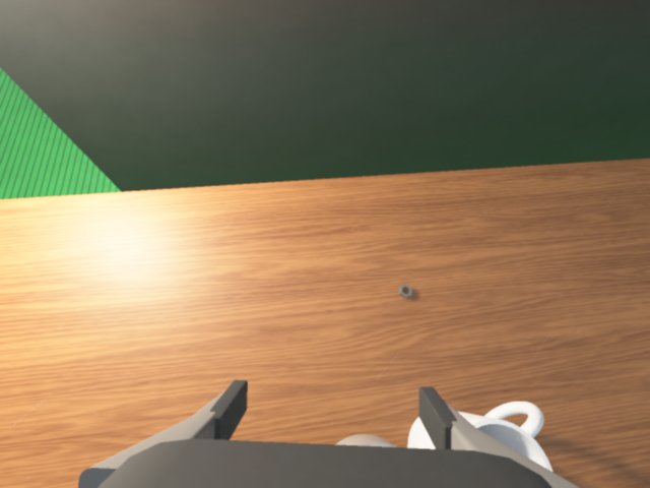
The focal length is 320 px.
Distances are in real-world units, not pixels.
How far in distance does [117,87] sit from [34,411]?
0.44 metres

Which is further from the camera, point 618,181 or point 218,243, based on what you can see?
point 618,181

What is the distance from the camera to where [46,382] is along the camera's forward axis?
316mm

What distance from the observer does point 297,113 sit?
22.68 inches

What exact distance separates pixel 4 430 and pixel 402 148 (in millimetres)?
728

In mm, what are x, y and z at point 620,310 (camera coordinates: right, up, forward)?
(348, -79, 378)

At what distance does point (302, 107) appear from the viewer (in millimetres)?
565

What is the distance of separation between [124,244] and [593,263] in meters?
0.57

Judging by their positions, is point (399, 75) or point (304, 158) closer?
point (399, 75)

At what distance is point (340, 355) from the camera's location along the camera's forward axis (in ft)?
1.12

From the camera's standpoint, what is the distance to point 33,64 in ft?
1.45

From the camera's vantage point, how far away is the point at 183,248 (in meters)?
0.38

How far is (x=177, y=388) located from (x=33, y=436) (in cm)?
13.1

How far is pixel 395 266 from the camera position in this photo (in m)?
0.38

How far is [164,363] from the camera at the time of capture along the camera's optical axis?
32.9cm

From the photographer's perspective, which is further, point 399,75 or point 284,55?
point 399,75

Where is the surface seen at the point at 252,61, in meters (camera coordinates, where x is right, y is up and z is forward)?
(-0.108, 0.270, 0.475)
